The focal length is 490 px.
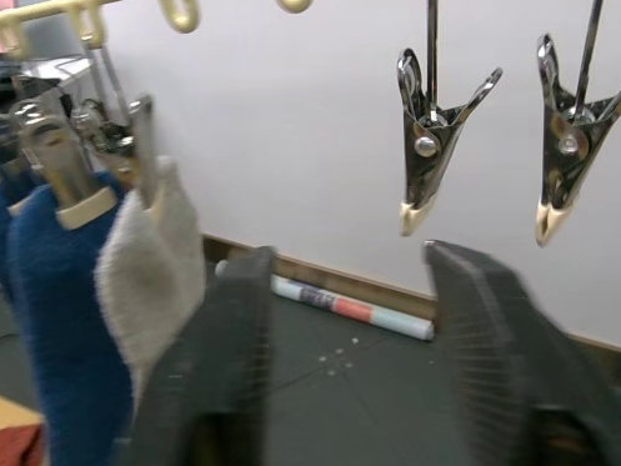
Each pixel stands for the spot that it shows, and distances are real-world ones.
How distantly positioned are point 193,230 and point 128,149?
5.3 cm

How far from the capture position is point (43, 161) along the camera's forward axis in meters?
0.175

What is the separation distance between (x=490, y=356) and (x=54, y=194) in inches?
6.82

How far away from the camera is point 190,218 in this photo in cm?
22.4

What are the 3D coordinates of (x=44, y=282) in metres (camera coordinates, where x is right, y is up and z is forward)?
(-0.101, -0.019, 0.184)

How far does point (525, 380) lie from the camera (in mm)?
64

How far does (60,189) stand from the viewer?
7.19 inches

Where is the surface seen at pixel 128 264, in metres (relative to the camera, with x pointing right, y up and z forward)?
(-0.067, -0.011, 0.180)

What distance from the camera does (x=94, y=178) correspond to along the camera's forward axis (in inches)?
7.47

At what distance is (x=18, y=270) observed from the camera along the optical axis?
18.2 centimetres

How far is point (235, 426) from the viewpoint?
6.3cm

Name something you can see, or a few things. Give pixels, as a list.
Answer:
- empty clips [434, 148]
- hanging grey sock [148, 271]

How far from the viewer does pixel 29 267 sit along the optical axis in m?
0.181
